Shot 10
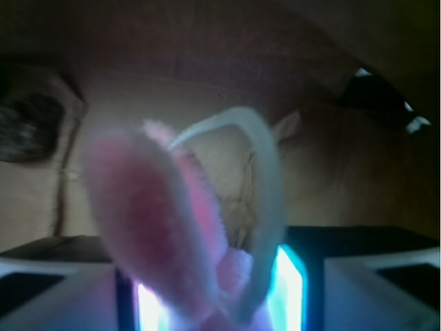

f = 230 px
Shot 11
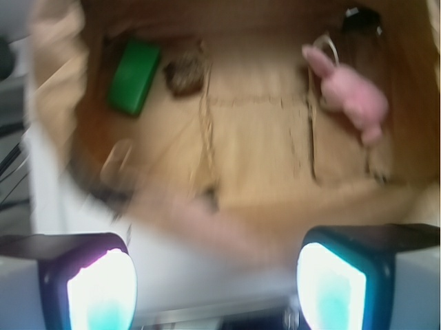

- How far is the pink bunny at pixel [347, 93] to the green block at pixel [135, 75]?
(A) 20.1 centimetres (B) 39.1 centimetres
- (A)
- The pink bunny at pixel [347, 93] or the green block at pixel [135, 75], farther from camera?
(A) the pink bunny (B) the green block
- (B)
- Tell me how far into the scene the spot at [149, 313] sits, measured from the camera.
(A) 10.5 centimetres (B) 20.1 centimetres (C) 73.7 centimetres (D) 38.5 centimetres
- (B)
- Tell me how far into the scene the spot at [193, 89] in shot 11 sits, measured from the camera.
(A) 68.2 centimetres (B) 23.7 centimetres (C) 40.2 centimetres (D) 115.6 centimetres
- (B)
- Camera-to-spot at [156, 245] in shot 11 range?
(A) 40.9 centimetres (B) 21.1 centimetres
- (B)
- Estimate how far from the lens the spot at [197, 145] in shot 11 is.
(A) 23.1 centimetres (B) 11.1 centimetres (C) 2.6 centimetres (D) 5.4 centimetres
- (A)
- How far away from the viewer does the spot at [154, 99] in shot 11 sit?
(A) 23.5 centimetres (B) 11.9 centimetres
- (A)
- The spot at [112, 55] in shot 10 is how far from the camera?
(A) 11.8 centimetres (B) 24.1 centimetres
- (A)
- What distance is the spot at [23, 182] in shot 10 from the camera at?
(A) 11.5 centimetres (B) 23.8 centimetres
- (A)
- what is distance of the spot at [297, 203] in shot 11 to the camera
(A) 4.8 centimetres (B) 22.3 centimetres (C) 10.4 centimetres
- (B)
